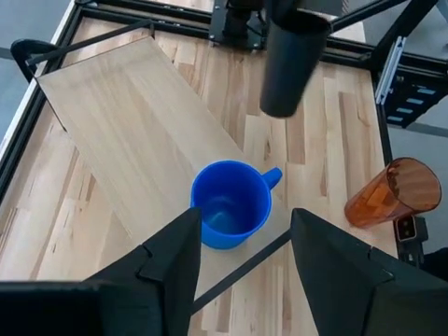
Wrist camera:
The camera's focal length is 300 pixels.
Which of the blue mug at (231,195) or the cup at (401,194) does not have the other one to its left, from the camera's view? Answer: The blue mug.
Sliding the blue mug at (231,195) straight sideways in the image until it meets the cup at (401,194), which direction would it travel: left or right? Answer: Right.
